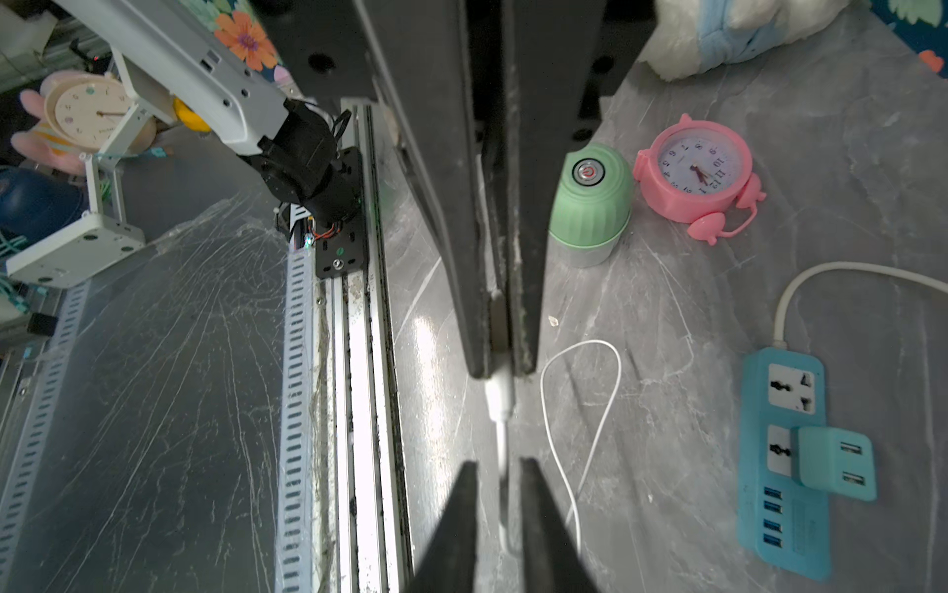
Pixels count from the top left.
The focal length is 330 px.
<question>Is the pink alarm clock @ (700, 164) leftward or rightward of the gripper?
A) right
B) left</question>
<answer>A) right</answer>
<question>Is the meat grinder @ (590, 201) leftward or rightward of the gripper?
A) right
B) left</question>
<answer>A) right</answer>
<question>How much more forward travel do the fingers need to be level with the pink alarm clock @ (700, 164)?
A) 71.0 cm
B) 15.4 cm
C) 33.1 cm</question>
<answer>C) 33.1 cm</answer>
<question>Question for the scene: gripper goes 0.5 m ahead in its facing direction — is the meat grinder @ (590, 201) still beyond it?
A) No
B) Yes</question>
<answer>A) No</answer>
